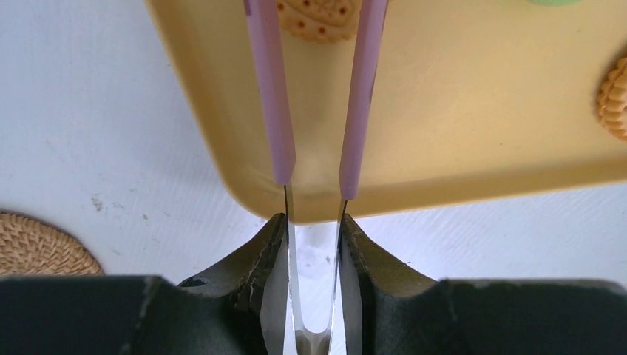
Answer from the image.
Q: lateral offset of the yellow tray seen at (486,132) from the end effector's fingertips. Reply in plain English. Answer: Lining my fingers up with the yellow tray takes a sideways move of 0.076 m right.
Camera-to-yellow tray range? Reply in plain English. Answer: As far as I can tell, the yellow tray is 0.142 m from the camera.
